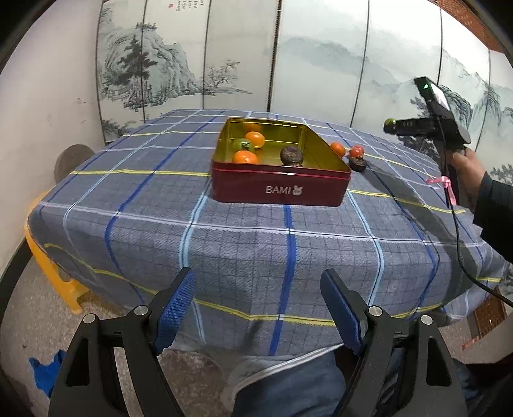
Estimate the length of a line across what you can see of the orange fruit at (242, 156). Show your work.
Physical size ≈ 3.4 cm
Edge pixels: (233, 156), (257, 157)
Size in the image = √((257 − 233)² + (157 − 156)²) = 24 px
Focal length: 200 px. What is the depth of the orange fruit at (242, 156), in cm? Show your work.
Depth = focal length × physical size ÷ size in the image = 200 × 3.4 ÷ 24 = 28.3 cm
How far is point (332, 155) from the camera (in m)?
0.28
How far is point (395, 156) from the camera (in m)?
0.52
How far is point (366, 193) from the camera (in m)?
0.29
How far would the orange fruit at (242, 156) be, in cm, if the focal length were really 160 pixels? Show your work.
Depth = focal length × physical size ÷ size in the image = 160 × 3.4 ÷ 24 = 22.7 cm
